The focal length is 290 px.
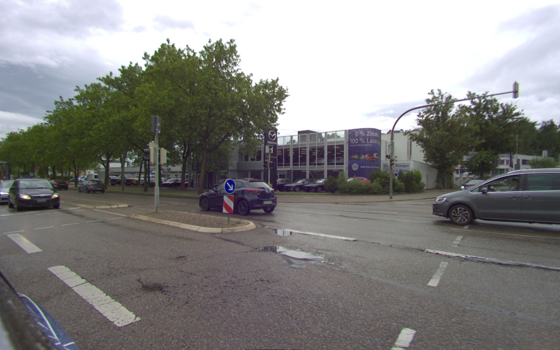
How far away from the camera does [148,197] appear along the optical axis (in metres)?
27.8

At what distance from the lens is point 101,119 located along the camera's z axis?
94.5 feet

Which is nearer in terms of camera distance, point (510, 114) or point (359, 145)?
point (359, 145)

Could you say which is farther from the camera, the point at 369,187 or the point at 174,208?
the point at 369,187

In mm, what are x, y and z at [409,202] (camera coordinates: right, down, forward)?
(8688, 1822, 18974)

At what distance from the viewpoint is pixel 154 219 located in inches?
385

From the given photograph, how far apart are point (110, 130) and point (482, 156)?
46063 millimetres

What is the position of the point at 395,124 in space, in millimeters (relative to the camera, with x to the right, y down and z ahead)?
(8406, -3369, 20478)

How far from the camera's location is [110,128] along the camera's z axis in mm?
24852

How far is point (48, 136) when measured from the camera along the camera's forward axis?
139 ft

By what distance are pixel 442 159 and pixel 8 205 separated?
36.3m

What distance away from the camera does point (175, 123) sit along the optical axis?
2120 cm

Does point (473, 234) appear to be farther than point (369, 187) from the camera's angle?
No

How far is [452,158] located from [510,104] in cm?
1456

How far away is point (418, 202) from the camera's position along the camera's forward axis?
18984 mm

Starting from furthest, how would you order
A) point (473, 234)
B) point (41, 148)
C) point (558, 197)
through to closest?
point (41, 148) → point (473, 234) → point (558, 197)

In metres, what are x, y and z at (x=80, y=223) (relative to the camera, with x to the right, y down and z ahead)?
(-6.44, 1.60, 9.61)

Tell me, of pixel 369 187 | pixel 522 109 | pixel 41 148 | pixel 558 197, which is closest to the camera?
pixel 558 197

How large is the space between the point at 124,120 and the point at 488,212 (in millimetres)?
25717

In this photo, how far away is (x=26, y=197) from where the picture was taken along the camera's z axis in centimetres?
1354

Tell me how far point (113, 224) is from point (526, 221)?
1264 cm

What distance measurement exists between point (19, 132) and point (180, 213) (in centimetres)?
7124

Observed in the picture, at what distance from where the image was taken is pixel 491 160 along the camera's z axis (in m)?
40.3
